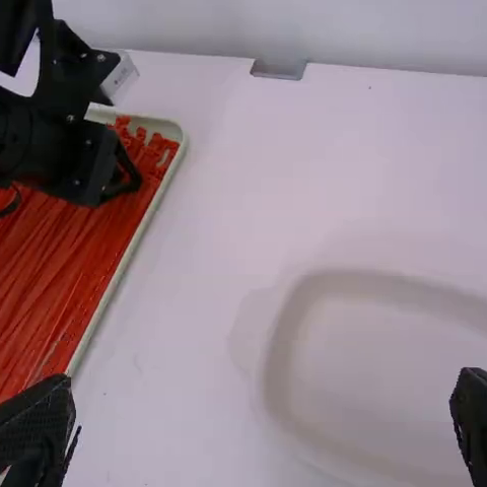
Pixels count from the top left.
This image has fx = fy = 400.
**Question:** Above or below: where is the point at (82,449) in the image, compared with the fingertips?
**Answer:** below

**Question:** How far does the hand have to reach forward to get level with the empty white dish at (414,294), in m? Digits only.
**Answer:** 0.190

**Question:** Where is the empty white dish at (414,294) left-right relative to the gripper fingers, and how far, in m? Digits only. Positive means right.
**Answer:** +0.115

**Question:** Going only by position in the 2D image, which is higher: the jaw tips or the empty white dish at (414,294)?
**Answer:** the empty white dish at (414,294)

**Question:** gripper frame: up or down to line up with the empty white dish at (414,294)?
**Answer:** down

